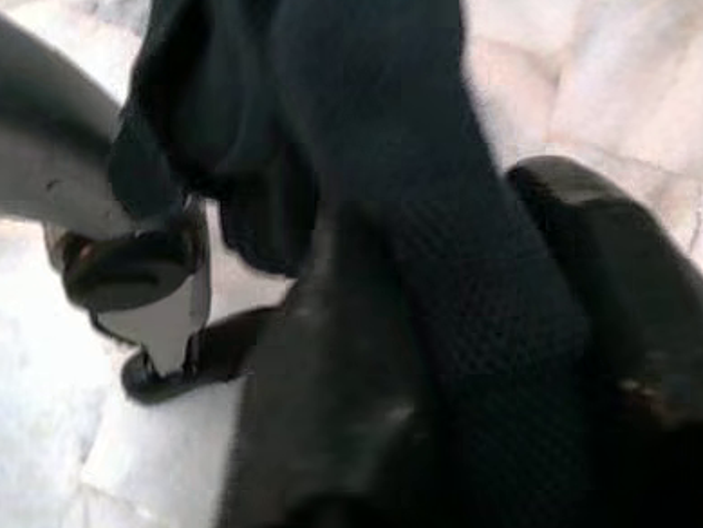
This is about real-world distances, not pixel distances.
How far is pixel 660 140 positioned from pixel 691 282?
0.874 m

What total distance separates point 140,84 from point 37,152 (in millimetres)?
210

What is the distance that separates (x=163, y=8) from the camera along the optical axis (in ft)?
0.493

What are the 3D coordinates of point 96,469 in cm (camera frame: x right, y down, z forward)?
(-25.2, 20.3, 75.1)

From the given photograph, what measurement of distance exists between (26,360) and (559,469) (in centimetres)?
82.1

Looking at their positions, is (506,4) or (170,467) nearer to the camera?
(170,467)

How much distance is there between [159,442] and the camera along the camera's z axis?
0.754 meters

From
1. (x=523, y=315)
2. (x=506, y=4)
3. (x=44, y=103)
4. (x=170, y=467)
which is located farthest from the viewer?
(x=506, y=4)

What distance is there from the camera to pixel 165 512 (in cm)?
72.9

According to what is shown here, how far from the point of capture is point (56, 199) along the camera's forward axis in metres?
0.385

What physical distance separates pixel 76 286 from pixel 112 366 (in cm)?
33.3

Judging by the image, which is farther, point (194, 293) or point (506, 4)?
point (506, 4)

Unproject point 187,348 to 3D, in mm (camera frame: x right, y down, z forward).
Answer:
(-150, 77, 684)

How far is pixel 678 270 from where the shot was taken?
6.4 cm

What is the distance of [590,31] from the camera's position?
902 millimetres

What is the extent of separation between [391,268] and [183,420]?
2.412 ft

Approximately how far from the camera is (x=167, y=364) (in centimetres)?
69.2

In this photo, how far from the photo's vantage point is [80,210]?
405 millimetres

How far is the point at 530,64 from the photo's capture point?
0.897m

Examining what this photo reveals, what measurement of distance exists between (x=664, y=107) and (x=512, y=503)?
911mm

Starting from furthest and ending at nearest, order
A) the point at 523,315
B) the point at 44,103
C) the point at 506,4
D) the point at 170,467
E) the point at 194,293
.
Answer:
the point at 506,4 > the point at 170,467 > the point at 194,293 > the point at 44,103 > the point at 523,315

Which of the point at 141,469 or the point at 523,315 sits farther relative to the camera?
the point at 141,469

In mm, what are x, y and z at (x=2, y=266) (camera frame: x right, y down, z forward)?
(-385, 2, 830)
